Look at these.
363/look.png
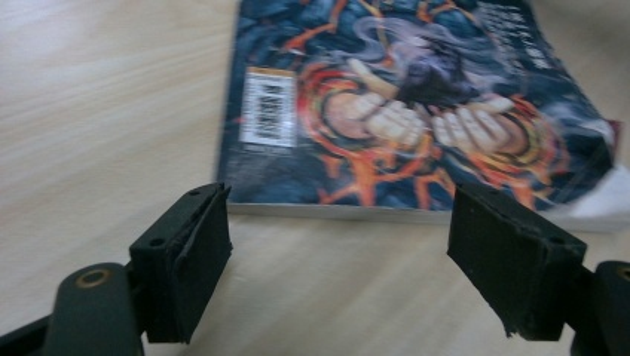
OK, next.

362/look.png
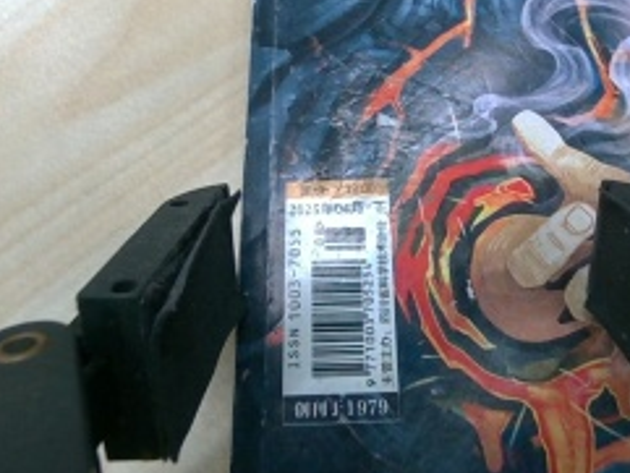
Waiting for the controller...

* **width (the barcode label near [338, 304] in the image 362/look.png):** 1.8 cm.
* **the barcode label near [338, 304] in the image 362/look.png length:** 4.0 cm.
